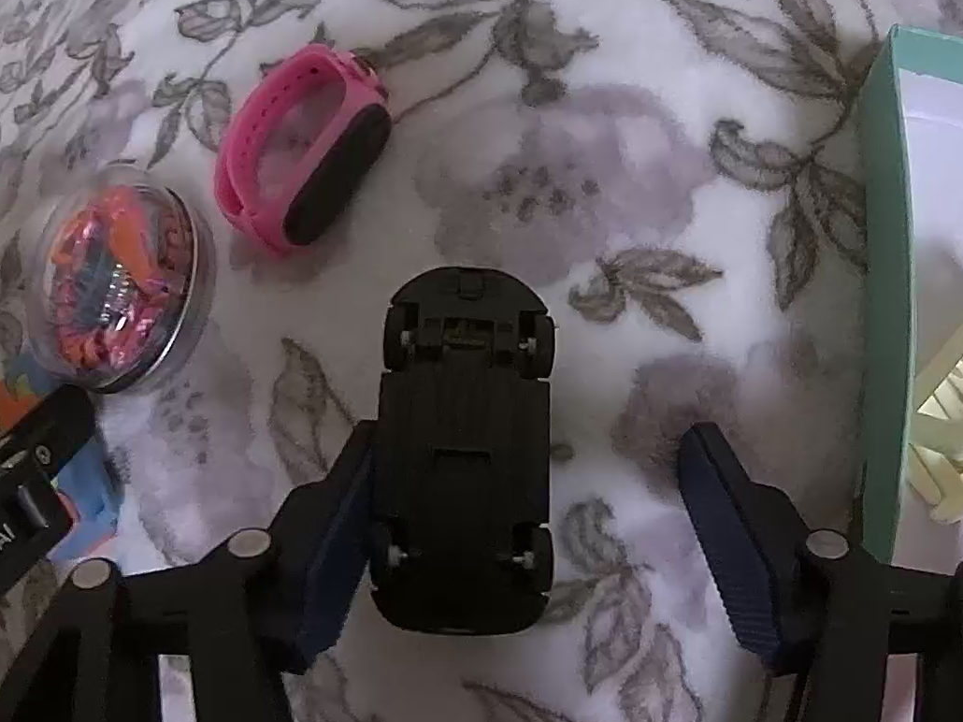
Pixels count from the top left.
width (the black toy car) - 3.3 centimetres.
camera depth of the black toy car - 10.2 centimetres.
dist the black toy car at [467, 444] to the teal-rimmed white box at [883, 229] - 10.1 centimetres.
